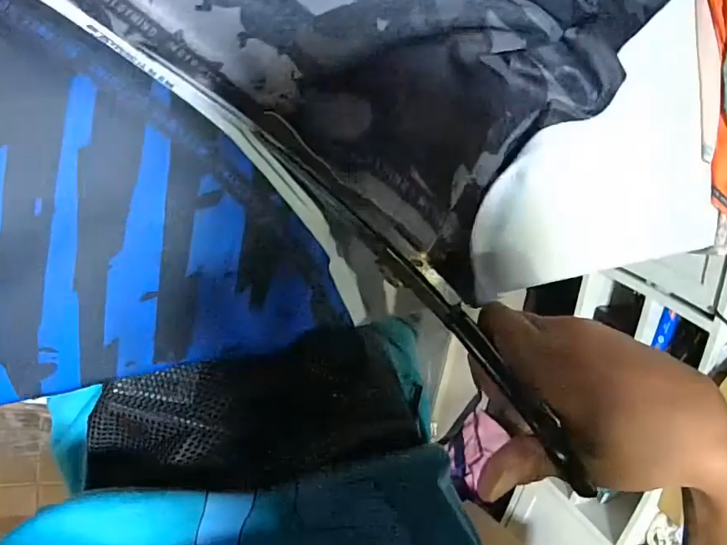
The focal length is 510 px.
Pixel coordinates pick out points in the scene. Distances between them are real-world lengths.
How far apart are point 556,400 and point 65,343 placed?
186 millimetres

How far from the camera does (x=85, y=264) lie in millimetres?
150

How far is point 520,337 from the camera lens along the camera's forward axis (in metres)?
0.206

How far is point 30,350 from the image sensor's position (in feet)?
0.495

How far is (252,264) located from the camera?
185 millimetres

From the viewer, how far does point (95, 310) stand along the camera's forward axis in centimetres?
15.8

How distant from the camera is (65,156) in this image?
134 mm

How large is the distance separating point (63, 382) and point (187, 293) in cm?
5.9

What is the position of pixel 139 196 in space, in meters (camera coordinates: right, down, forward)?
(-0.070, -0.026, 0.152)

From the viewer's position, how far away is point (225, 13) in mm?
151

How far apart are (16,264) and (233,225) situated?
75mm

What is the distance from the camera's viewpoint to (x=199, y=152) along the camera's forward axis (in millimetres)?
157

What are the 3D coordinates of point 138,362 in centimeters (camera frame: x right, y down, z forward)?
(-8.4, 3.3, 17.7)

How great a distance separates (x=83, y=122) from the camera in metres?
0.135

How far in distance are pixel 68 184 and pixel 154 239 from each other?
0.035 meters

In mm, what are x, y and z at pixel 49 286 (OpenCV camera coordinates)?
(-102, 2, 146)

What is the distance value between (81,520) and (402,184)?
220 mm
